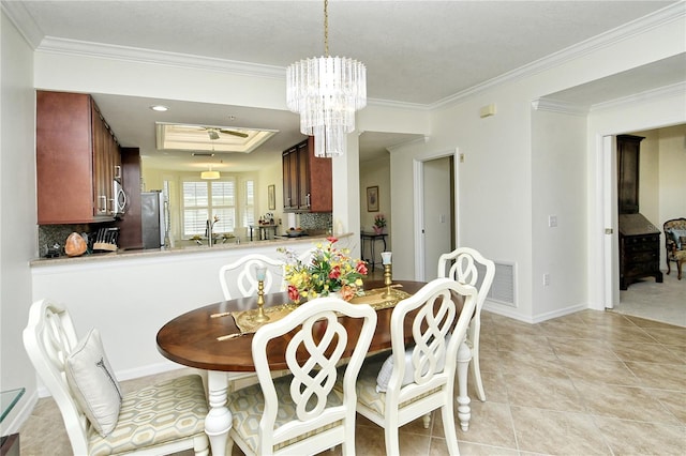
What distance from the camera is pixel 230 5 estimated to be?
7.97 ft

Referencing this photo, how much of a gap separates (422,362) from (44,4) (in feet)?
10.4

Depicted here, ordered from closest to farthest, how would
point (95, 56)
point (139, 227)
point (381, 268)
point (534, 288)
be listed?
1. point (95, 56)
2. point (534, 288)
3. point (139, 227)
4. point (381, 268)

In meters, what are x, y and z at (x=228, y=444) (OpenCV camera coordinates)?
(-0.51, 0.97, 1.61)

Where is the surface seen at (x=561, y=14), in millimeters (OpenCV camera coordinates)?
(1610, -1579, 2660)

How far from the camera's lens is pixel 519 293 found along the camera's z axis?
400 cm

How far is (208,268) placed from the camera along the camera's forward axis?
3.16 metres

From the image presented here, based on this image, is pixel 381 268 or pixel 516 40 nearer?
pixel 516 40

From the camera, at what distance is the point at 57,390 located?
1238 millimetres

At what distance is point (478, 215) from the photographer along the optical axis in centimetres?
444

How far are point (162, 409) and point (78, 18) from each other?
2.66 m

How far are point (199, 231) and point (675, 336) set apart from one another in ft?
30.9

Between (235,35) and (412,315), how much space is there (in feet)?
8.22

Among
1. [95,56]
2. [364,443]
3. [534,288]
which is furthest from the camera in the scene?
[534,288]

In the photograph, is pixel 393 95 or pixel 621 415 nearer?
pixel 621 415

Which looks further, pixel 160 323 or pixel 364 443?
pixel 160 323

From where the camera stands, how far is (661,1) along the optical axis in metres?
2.52

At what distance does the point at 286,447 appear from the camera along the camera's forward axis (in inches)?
55.6

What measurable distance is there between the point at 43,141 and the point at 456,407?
11.7 ft

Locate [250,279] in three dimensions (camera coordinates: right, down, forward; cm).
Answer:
(-64, 36, 250)

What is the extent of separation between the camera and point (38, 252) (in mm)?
2781

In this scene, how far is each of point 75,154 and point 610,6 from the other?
416 centimetres

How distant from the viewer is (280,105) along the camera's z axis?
11.9ft
